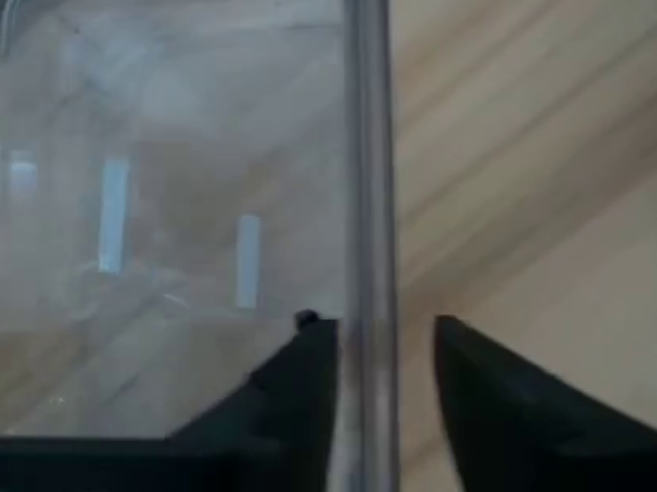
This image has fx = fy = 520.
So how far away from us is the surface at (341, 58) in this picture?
roughly 25.5 cm
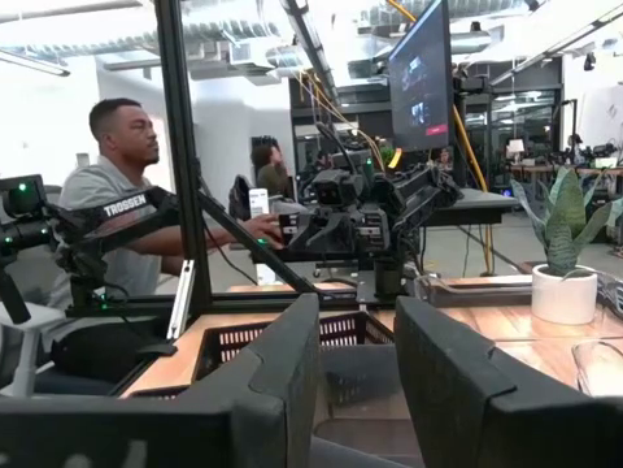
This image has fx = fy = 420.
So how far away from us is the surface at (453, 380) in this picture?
roughly 7.0 cm
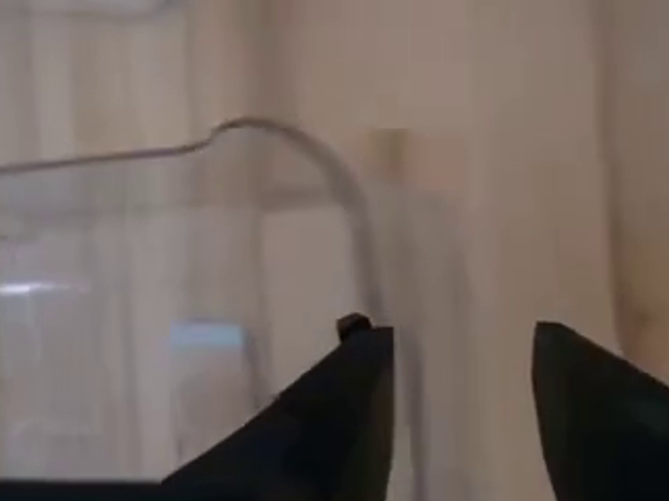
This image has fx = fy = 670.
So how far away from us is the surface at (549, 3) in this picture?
roughly 22.8 cm
